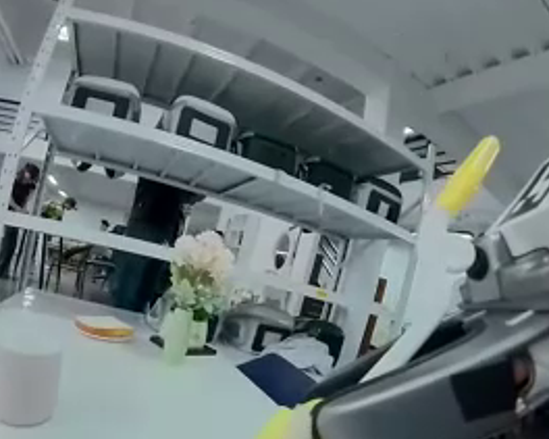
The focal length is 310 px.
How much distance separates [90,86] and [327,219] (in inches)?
52.15

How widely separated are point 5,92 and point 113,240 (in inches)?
299.60

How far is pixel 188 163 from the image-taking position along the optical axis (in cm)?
140.7

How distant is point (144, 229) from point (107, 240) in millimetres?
783

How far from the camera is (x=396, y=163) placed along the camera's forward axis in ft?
6.337

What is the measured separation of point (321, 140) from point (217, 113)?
748mm

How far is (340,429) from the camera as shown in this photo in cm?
10.4

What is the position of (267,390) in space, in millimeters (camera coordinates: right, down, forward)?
(1, 384, 655)

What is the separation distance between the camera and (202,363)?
680 millimetres

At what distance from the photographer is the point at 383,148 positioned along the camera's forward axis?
1.804 metres

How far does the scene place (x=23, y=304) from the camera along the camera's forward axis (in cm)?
97.7

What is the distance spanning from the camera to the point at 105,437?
0.258 metres

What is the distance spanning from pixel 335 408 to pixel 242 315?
149.2 centimetres

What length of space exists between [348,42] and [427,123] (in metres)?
0.909

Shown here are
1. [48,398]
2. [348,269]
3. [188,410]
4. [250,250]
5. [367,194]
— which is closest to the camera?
[48,398]

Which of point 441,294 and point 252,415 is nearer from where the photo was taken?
point 441,294

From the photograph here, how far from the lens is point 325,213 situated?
5.454 ft

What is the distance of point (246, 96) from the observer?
63.38 inches

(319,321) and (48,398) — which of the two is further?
(319,321)

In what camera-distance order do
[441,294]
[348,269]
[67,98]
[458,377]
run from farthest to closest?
[348,269]
[67,98]
[441,294]
[458,377]

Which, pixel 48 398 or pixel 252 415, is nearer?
pixel 48 398

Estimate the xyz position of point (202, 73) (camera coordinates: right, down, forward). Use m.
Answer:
(-0.299, -0.693, 1.454)

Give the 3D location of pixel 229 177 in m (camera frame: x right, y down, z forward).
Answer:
(-0.207, -0.203, 1.533)
